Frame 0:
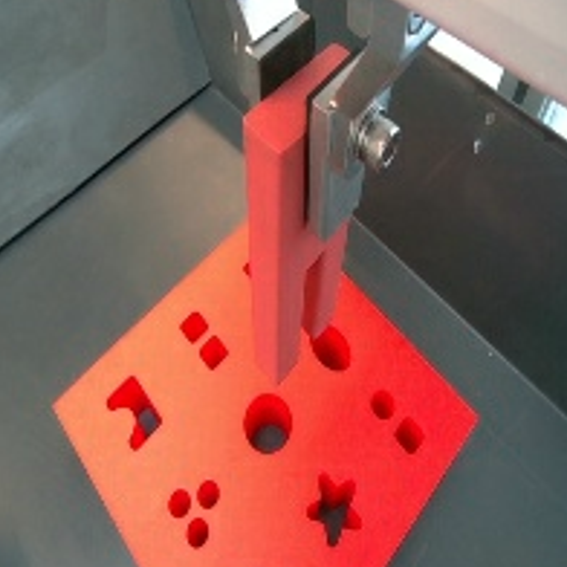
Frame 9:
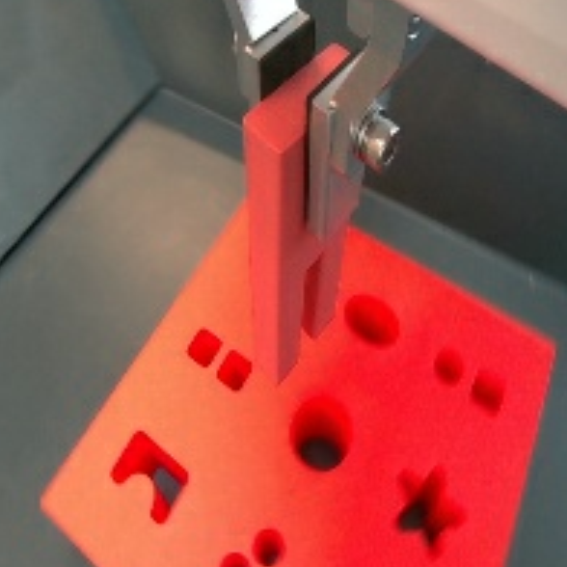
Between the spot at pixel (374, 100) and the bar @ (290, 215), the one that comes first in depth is the spot at pixel (374, 100).
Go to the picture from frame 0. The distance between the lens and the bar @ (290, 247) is 144 millimeters.
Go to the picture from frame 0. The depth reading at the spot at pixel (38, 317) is 428 millimeters.
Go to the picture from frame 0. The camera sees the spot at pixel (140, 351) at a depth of 359 millimeters.
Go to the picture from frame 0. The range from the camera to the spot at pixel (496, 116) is 330 millimeters.
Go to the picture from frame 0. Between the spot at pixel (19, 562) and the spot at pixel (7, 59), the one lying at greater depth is the spot at pixel (7, 59).
